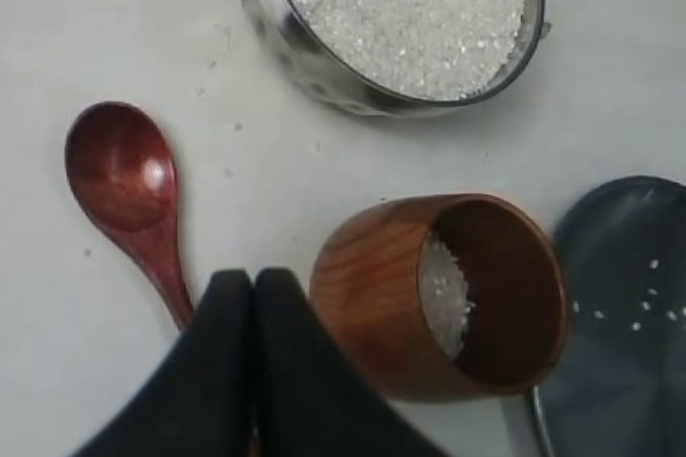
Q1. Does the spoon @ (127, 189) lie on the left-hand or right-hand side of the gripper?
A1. left

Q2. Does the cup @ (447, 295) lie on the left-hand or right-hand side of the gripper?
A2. right

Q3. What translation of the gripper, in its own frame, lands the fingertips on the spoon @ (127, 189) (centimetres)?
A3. left: 4.6, down: 4.5, forward: 15.0

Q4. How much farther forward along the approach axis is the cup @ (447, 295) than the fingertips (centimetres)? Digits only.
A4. 15.5

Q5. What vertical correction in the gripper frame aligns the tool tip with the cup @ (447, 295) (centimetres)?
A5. down: 9.5

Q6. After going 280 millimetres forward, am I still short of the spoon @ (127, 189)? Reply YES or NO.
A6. NO.

